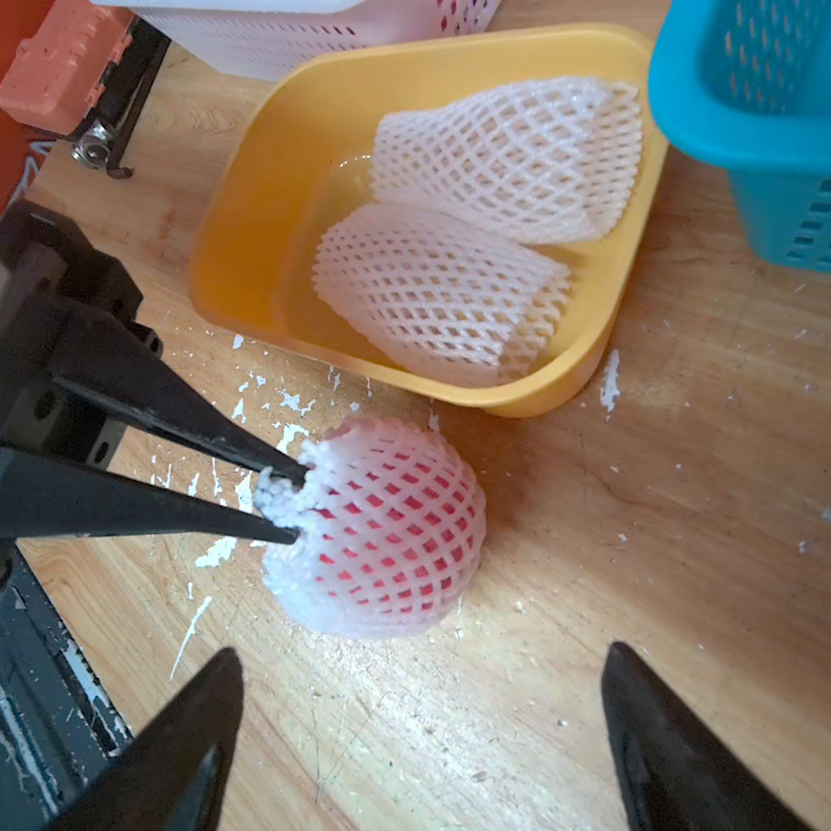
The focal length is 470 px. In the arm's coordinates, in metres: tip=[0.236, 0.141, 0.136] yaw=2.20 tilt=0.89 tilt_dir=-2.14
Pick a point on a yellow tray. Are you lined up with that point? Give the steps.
Yellow tray: pixel (270, 217)
Going straight down, the gripper lands at: (544, 627)
Error right in the picture: about -0.156 m
Error up in the picture: about 0.231 m
Picture right, in the arm's axes = (cos(yaw), sin(yaw)) = (cos(2.20), sin(2.20)) = (-0.589, 0.808)
Picture up, in the arm's axes = (-sin(yaw), cos(yaw)) = (-0.808, -0.589)
Move = error right * picture right + error up * picture up = -0.156 * (-0.589, 0.808) + 0.231 * (-0.808, -0.589) = (-0.095, -0.262) m
Target = tip + move = (0.236, 0.141) + (-0.095, -0.262) = (0.141, -0.121) m
Distance to move = sqrt((-0.095)^2 + (-0.262)^2) = 0.279 m
Lined up (within 0.02 m)? 0.279 >= 0.02, so no
